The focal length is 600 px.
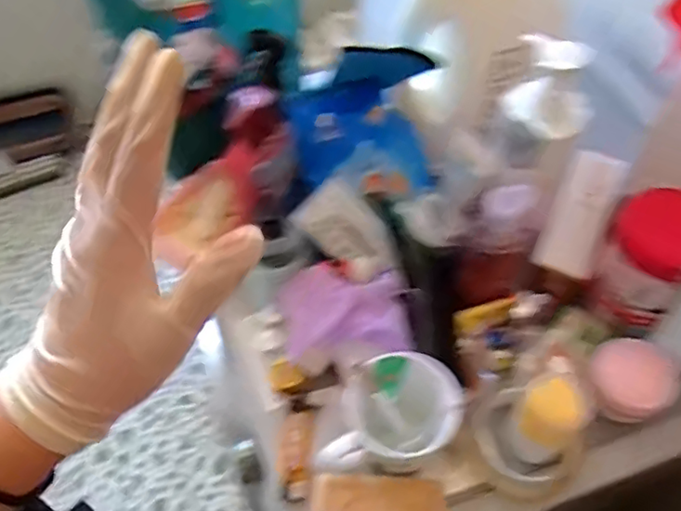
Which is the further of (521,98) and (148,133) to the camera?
(521,98)

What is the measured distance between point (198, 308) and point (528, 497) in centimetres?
38.3

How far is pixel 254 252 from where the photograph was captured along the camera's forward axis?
0.242m

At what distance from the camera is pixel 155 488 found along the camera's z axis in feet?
4.269

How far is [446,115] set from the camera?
0.633 m

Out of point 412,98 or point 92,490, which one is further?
point 92,490

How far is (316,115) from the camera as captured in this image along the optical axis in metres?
0.576

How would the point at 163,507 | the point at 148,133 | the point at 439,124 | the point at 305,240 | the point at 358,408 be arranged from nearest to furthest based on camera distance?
the point at 148,133
the point at 358,408
the point at 305,240
the point at 439,124
the point at 163,507

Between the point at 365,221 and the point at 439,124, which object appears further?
the point at 439,124

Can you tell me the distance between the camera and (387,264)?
22.29 inches

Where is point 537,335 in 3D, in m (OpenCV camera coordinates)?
(0.186, 0.076, 0.570)

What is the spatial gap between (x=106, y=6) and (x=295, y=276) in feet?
0.931

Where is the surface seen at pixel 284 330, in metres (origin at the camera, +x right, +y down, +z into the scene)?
(-0.051, 0.068, 0.547)

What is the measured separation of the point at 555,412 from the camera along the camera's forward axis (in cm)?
47.1

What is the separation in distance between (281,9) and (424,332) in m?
0.380

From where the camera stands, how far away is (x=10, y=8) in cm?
171.2

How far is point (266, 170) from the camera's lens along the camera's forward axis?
55.8 cm

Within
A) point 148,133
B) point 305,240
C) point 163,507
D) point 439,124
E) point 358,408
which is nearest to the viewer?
point 148,133

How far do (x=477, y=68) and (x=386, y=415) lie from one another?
344mm

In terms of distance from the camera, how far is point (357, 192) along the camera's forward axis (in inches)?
22.45

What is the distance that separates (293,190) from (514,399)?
0.925 feet

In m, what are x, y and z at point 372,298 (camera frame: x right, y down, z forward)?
(0.028, 0.038, 0.529)

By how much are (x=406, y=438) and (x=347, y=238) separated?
18.8 cm
